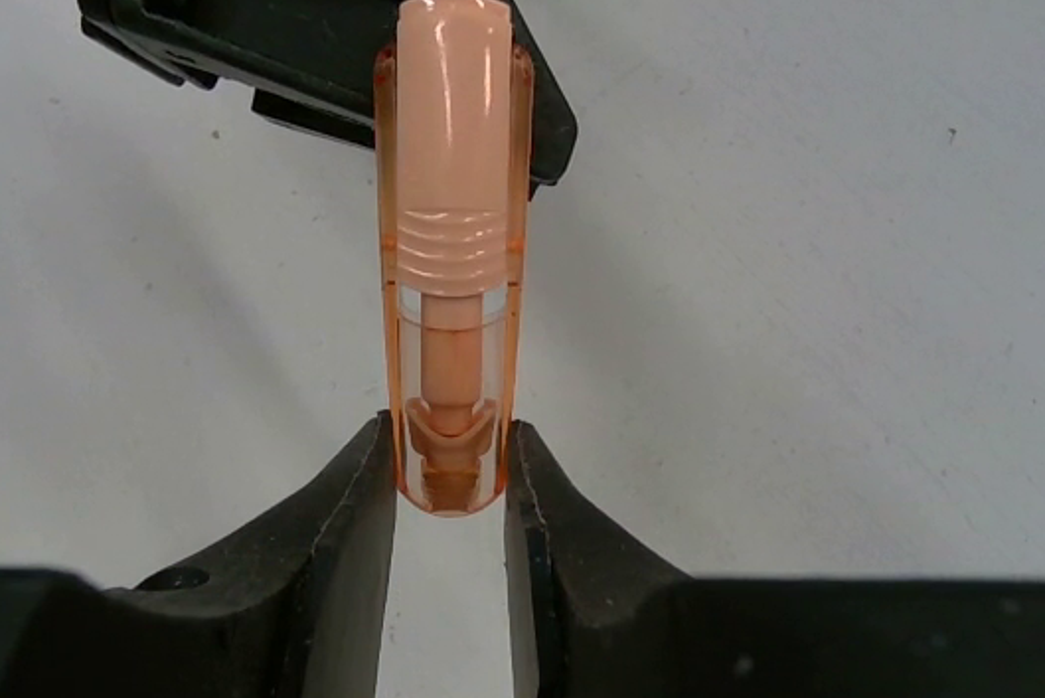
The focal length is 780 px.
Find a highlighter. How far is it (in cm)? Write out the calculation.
Location: (455, 76)
Edges: (382, 255), (522, 255)
Span in pixels = 522 - 382 = 140 px
Real span ≈ 2.4 cm
Depth = focal length * real span / span in pixels = 780 * 2.4 / 140 = 13.4 cm
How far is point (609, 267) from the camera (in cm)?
39.0
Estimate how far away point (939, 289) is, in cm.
36.5
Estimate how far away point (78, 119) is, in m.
0.478
